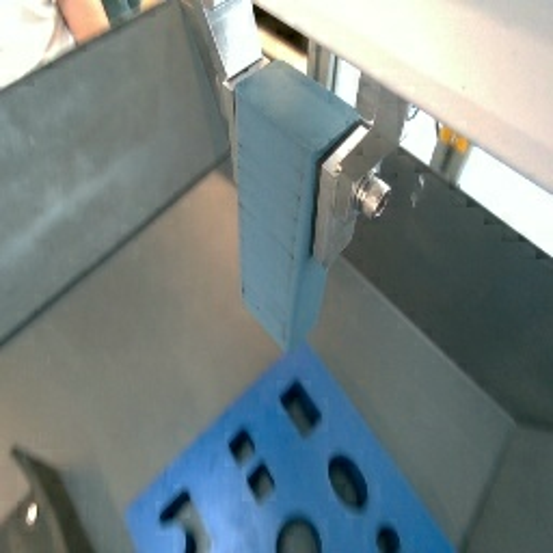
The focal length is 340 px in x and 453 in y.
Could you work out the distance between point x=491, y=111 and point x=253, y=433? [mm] Approx. 328 mm
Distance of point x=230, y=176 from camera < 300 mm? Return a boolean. False
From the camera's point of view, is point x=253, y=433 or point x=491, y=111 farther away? Point x=253, y=433
